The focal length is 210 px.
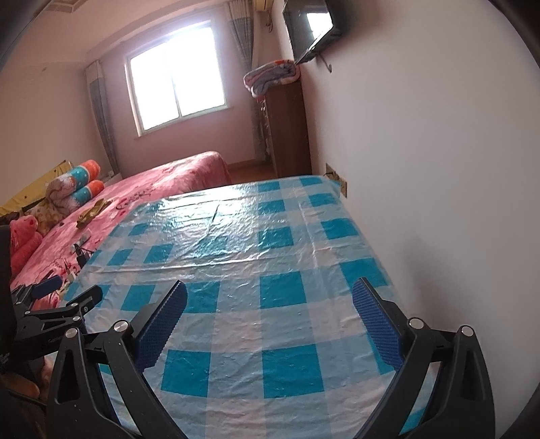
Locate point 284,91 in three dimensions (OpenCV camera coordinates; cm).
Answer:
(10.1, -103.0, 138.4)

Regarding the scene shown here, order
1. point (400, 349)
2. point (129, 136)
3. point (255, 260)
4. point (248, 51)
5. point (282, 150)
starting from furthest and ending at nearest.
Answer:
point (129, 136)
point (248, 51)
point (282, 150)
point (255, 260)
point (400, 349)

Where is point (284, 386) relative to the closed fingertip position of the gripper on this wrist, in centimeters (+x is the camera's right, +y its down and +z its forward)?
(1.1, 11.6, 2.2)

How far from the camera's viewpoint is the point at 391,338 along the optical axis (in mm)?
64

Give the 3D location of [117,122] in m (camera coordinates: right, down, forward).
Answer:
(-2.313, -1.526, 2.200)

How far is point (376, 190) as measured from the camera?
690 mm

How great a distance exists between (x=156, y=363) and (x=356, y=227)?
14.44 inches

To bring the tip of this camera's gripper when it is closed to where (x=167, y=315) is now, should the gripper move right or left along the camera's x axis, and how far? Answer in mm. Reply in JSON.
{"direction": "left", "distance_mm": 52}

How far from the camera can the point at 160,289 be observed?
0.276 meters

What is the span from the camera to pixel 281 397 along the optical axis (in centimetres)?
14.1

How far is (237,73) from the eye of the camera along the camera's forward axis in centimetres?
212.1

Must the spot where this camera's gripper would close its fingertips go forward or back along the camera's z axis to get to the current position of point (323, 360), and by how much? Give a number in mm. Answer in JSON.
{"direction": "forward", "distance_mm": 39}

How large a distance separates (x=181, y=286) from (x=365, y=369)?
182 mm

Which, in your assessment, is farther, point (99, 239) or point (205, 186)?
point (205, 186)

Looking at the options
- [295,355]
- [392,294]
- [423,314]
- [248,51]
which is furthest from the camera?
[248,51]

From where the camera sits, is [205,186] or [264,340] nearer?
[264,340]

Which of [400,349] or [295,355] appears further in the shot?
[295,355]

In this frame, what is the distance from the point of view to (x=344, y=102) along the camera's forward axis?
755 millimetres

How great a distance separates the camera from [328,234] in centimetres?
33.8

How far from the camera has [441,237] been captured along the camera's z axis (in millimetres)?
373

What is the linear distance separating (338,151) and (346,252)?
85.9cm

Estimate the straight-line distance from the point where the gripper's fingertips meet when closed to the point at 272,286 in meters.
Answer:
0.142

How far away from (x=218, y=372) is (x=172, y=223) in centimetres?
36.3

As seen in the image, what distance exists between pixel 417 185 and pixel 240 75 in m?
2.586

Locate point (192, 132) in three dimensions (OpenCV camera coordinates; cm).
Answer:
(-106.9, -123.2, 247.9)

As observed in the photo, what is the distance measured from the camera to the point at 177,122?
238.1 cm

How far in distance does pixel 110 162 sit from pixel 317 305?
3491mm
